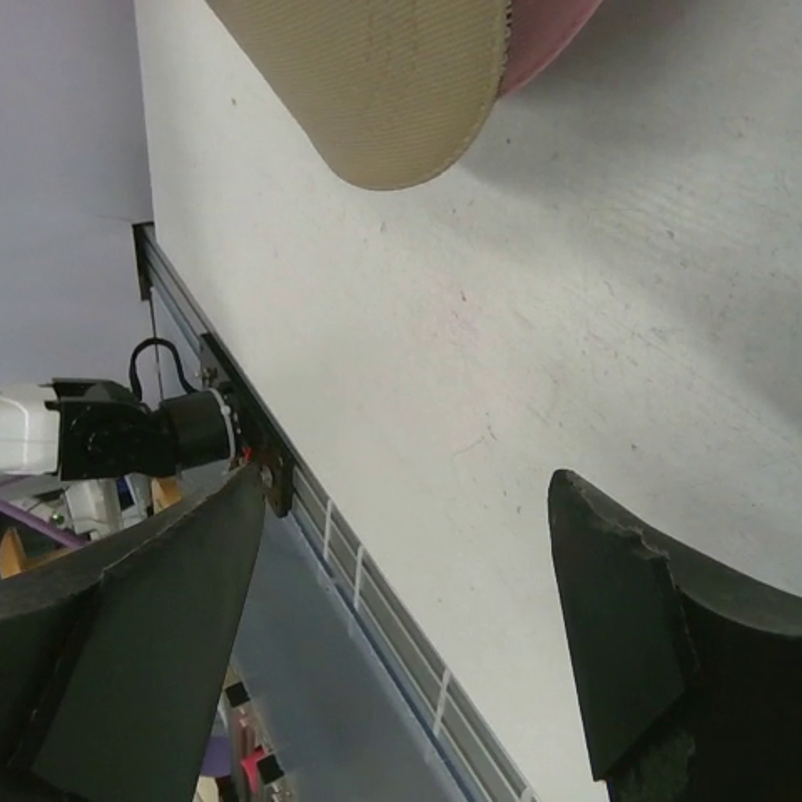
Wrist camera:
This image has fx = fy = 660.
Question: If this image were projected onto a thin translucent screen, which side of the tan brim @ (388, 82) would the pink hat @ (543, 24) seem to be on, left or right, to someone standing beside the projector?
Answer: right

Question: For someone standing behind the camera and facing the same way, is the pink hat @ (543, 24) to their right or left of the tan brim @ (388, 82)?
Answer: right

